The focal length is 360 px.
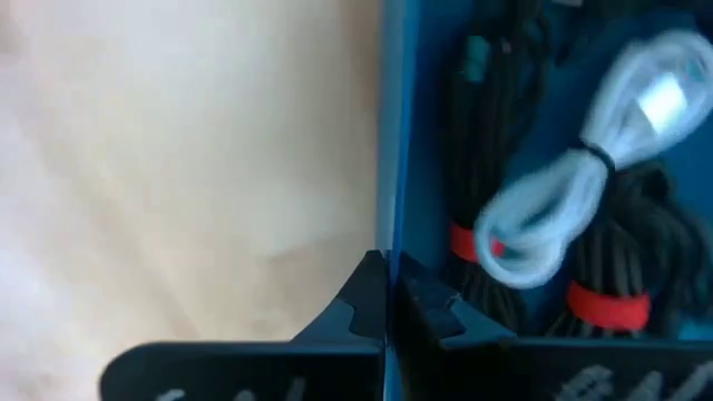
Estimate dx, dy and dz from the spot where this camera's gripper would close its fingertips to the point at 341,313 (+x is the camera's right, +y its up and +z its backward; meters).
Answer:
(-0.013, -0.002, 0.043)

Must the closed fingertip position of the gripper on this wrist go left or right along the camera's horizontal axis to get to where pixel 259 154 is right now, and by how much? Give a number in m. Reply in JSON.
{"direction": "left", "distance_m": 0.050}

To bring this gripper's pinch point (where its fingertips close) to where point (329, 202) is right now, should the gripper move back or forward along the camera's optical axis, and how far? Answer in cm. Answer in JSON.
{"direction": "forward", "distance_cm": 4.9}

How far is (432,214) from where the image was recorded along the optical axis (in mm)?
156

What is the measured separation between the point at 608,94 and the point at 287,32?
0.124 metres

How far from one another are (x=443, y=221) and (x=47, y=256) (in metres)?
0.172

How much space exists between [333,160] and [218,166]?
0.047m

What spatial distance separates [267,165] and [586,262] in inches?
5.53

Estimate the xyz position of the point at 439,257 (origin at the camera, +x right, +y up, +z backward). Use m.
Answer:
(0.038, -0.025, -0.161)

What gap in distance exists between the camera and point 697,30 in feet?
0.457

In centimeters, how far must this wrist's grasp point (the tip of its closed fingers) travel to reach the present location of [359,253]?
6.0

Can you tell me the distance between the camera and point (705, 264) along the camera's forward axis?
0.148 metres

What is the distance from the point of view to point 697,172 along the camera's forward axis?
15.7cm

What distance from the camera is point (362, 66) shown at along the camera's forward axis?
14.1 centimetres

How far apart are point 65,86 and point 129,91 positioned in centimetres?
2.3

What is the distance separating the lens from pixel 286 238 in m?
0.162

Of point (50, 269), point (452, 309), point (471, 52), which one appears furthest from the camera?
point (50, 269)

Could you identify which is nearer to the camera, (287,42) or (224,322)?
(287,42)

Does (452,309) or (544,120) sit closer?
(452,309)

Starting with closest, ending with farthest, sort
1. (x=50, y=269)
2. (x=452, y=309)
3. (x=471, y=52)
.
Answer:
(x=452, y=309)
(x=471, y=52)
(x=50, y=269)

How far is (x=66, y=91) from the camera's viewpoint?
0.133m

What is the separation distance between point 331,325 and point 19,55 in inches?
5.98

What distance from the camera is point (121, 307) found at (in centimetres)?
16.5

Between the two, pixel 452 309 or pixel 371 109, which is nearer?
pixel 452 309

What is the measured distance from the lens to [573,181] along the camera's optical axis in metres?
0.135

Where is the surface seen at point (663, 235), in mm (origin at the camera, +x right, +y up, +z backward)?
(126, -13, -145)

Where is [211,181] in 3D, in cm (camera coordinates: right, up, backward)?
(-6.0, 0.9, -15.0)
